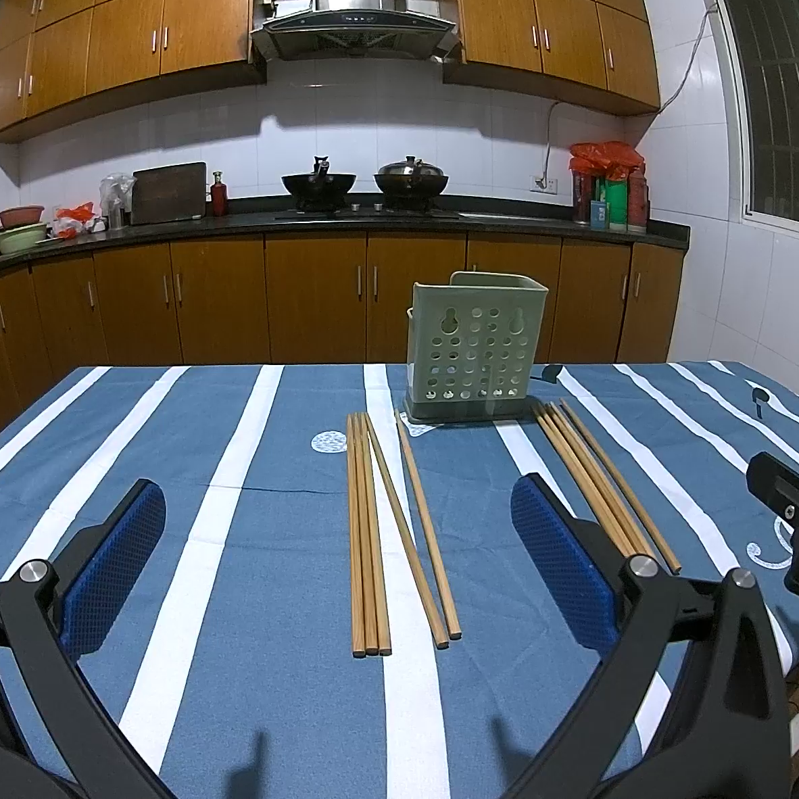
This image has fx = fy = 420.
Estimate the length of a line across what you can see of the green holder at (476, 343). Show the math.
Actual size ≈ 15.7 cm
Edges: (475, 420), (478, 272)
Size in pixels = sqrt((478 - 475)^2 + (420 - 272)^2) = 148 px
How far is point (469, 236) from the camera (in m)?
1.484
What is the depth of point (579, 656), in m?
0.163
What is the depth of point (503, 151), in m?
1.854
